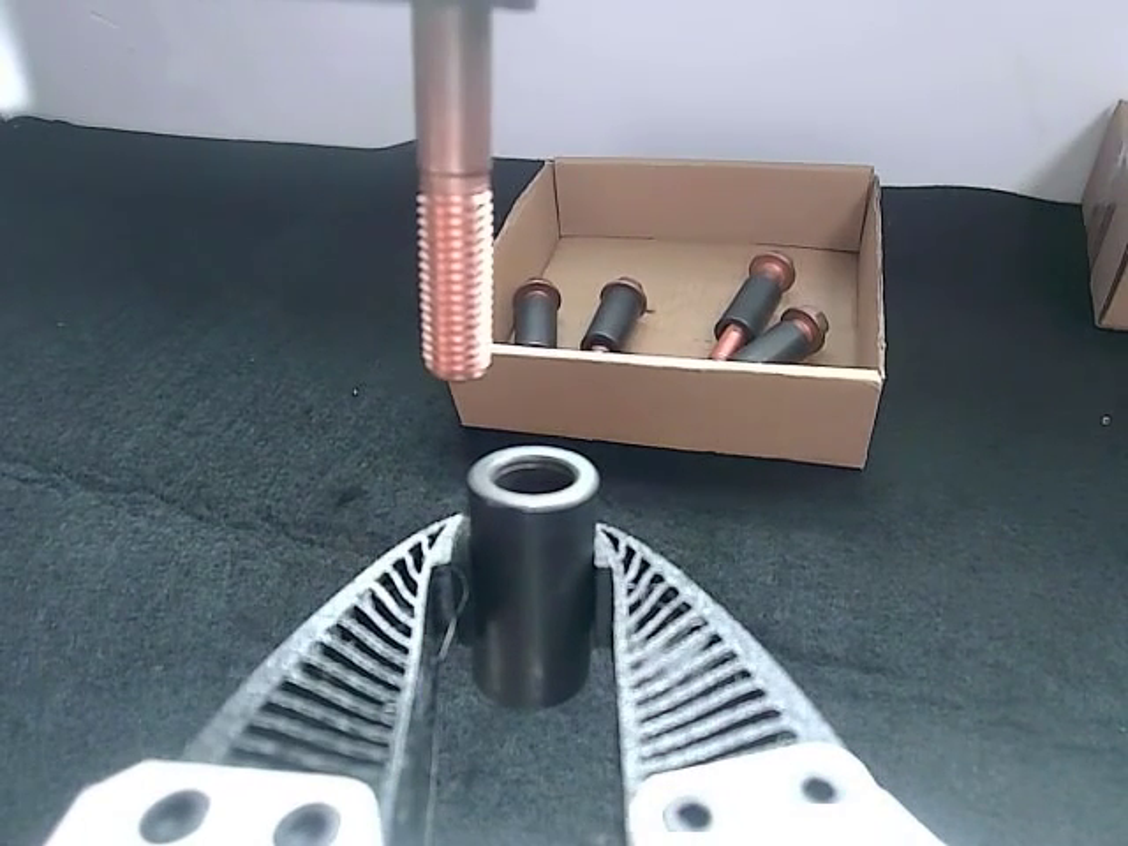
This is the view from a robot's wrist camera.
Estimate the black sleeve's real width, not how big it looks in the image.
1) 1.9 centimetres
2) 3.4 centimetres
3) 6.0 centimetres
4) 10.6 centimetres
=> 1
Depth to the cardboard box, please.
1) 16.4 centimetres
2) 27.7 centimetres
3) 9.7 centimetres
4) 5.7 centimetres
=> 2
What would the black sleeve measure tip to tip?
1) 2.7 centimetres
2) 4.0 centimetres
=> 2
Based on this photo, what's the distance between the black sleeve at (529,591) and the cardboard box at (679,400)?
1) 16.9 centimetres
2) 25.5 centimetres
=> 1
